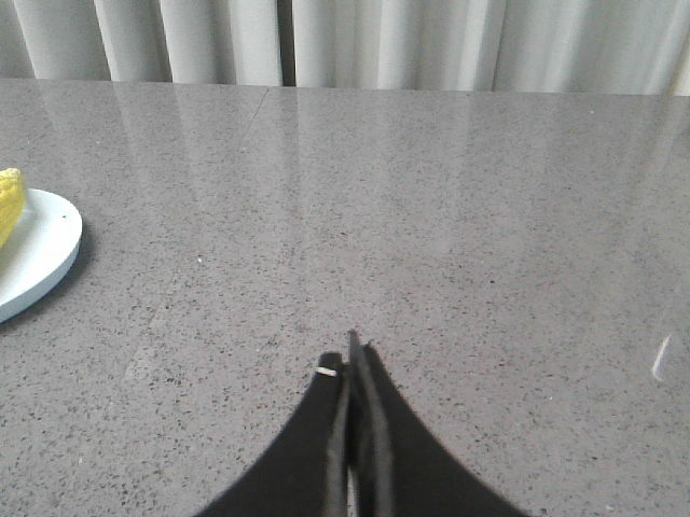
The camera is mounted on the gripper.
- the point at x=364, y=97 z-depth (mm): 703
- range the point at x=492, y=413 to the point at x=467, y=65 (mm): 532
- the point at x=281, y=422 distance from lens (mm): 291
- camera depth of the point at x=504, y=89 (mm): 742
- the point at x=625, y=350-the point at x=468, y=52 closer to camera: point at x=625, y=350
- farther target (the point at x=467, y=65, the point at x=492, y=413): point at x=467, y=65
